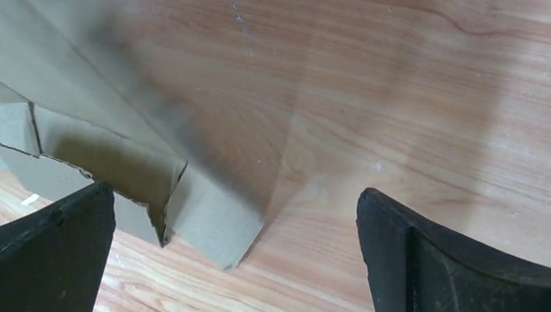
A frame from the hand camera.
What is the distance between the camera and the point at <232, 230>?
Approximately 21.0 centimetres.
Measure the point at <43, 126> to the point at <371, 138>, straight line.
Approximately 17.7 centimetres.
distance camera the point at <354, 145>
Approximately 18.3 centimetres.
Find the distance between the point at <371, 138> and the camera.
Approximately 18.0 centimetres.
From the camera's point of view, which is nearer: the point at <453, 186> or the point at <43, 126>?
The point at <453, 186>.
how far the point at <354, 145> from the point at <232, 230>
Approximately 7.4 centimetres.
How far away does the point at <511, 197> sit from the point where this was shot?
Approximately 17.0 centimetres.
